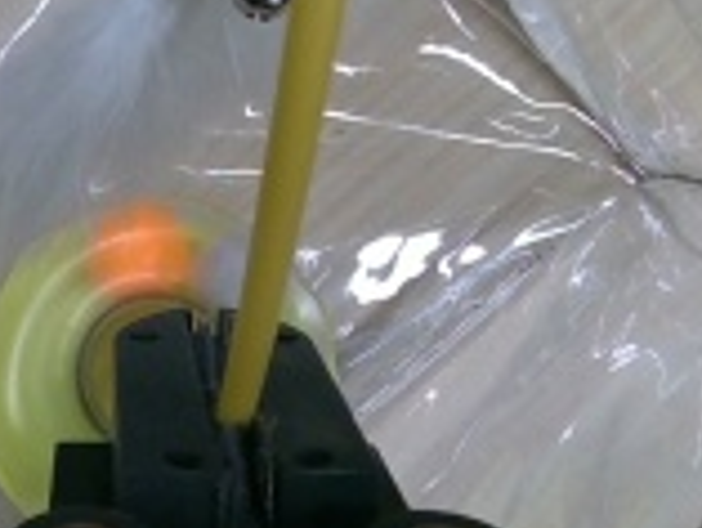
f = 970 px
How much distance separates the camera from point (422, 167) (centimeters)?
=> Around 31.5cm
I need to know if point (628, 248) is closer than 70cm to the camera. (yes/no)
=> Yes
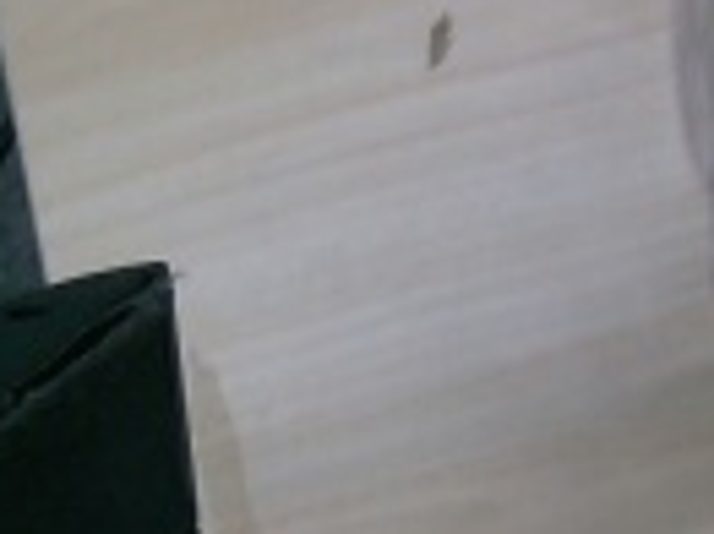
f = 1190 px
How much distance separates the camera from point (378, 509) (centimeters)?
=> Around 28.8cm
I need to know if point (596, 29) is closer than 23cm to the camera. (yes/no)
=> No
